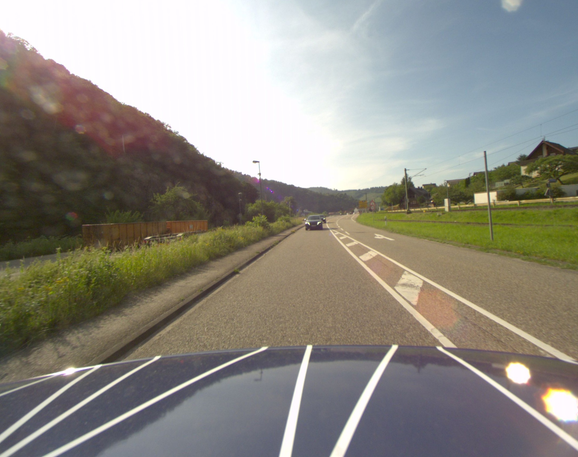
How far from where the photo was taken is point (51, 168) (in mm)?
81656

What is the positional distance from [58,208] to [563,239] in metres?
99.7

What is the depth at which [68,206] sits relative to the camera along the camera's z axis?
77419 mm

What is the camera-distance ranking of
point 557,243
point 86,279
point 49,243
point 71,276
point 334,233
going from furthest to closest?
point 49,243, point 334,233, point 557,243, point 86,279, point 71,276

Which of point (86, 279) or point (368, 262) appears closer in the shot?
point (86, 279)

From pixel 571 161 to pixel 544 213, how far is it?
153 feet

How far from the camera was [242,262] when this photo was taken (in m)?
9.36

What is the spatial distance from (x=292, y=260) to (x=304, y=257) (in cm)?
68

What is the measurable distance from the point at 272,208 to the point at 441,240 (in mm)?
60767

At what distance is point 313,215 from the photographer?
1207 inches

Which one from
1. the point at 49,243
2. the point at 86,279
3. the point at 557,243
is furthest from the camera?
the point at 49,243

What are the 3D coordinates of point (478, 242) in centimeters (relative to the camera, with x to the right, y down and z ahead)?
(809, 60, 1007)

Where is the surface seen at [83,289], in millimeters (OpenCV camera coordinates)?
(-3628, 1077, 4917)

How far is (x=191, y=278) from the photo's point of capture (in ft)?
24.0

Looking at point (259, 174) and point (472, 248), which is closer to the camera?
point (472, 248)

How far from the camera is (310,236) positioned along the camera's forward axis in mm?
20231

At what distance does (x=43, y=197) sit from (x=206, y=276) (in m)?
94.4

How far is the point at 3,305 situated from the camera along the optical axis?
383cm

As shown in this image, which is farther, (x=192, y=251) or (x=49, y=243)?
(x=49, y=243)

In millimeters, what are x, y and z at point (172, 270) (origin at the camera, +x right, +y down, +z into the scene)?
(-3092, 1119, 7172)

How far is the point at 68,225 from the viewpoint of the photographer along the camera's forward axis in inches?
3095

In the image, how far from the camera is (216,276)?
733 centimetres

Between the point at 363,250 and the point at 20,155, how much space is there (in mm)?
106145
